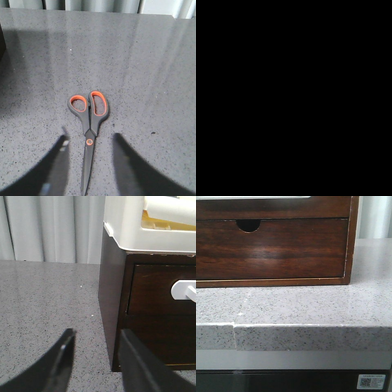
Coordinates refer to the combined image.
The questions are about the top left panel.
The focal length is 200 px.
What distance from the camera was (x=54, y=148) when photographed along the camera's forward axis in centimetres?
9.5

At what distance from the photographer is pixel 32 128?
1.104 ft

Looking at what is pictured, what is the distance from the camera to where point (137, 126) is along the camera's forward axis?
0.36m

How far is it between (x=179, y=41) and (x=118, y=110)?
33.7cm

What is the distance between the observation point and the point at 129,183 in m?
0.07

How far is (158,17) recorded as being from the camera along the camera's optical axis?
0.69 metres

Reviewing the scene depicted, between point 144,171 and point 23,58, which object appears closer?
point 144,171

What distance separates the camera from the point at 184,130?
1.184 feet

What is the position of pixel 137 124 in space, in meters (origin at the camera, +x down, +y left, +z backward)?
(0.047, -0.070, -0.363)

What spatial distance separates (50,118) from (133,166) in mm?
292

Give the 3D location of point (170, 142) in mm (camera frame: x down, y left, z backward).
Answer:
(74, -120, -341)

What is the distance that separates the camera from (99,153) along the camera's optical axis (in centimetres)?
31.6

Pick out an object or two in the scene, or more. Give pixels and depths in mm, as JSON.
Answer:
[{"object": "grey speckled stone countertop", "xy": [155, 73], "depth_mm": 471}]

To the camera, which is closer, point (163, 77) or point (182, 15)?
point (163, 77)

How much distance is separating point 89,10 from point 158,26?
0.806ft

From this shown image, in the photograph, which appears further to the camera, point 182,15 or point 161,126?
point 182,15

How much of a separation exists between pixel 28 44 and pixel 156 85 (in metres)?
0.34

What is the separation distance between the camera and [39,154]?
1.000 feet
